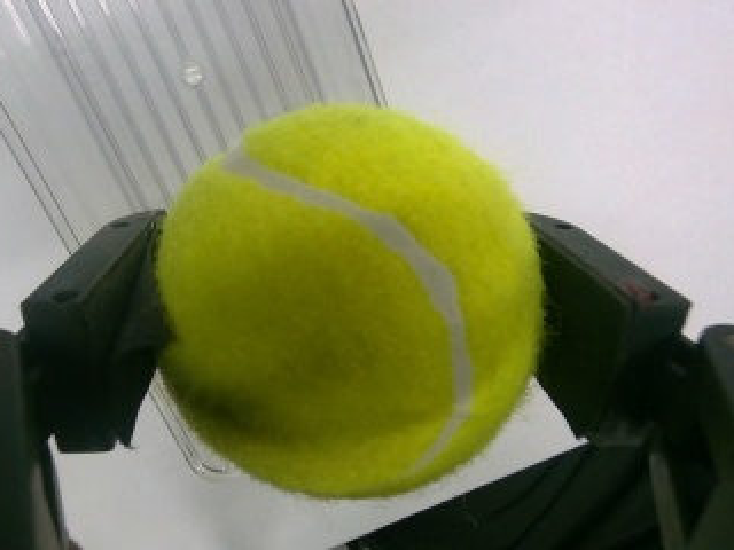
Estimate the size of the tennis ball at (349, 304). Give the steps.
Actual size ≈ 6.4 cm
Endpoints: (349, 106), (349, 496)
Apparent size = 496 − 106 = 390 px
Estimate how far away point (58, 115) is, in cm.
19.3
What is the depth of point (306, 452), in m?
0.079
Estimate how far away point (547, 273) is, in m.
0.094
